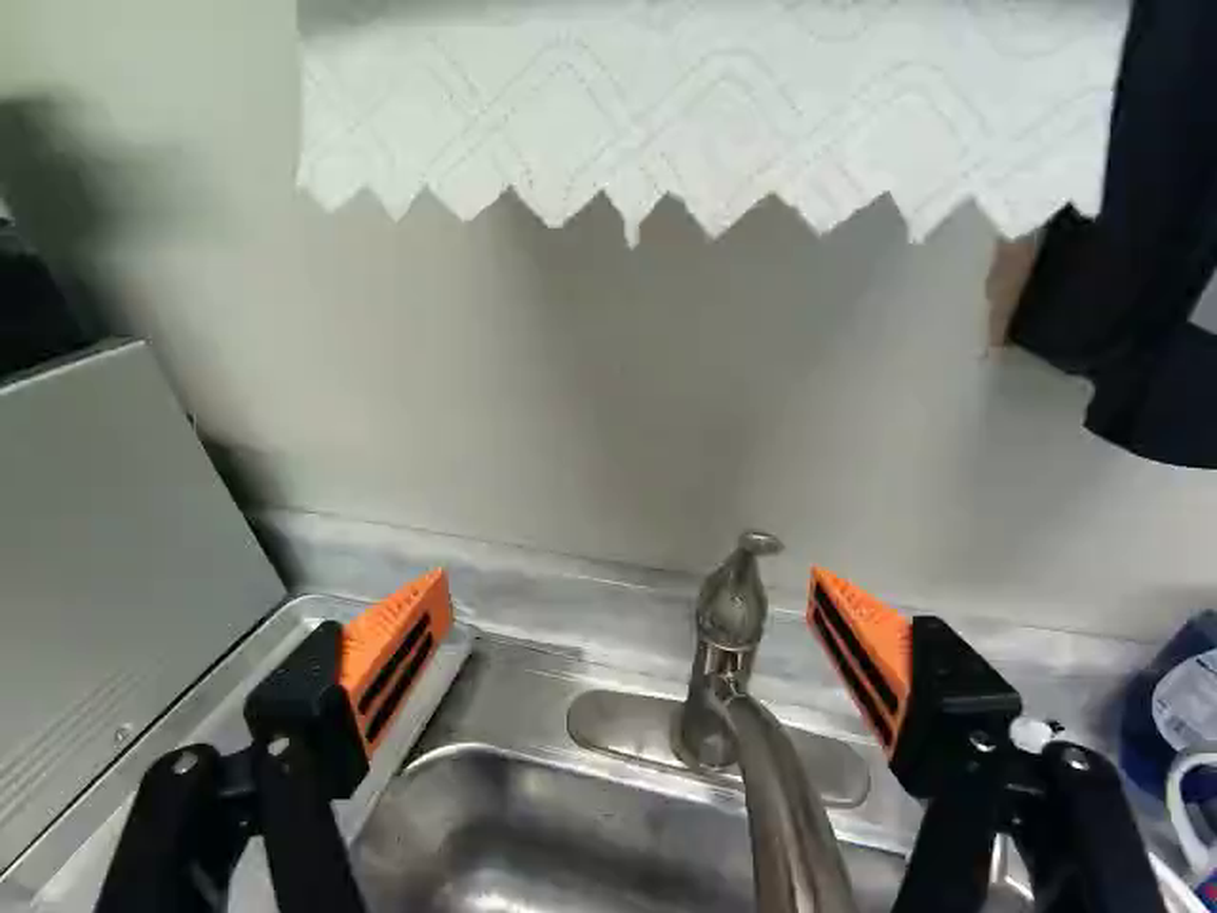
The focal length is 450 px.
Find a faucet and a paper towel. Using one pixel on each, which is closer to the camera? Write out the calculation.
Faucet: at (729, 668), depth ≈ 31.5 cm
Paper towel: at (693, 105), depth ≈ 10.5 cm
Comparison: 10.5 < 31.5
Closer to the camera: paper towel
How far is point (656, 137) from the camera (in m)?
0.108
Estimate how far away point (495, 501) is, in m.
0.453
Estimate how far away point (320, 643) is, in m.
0.120
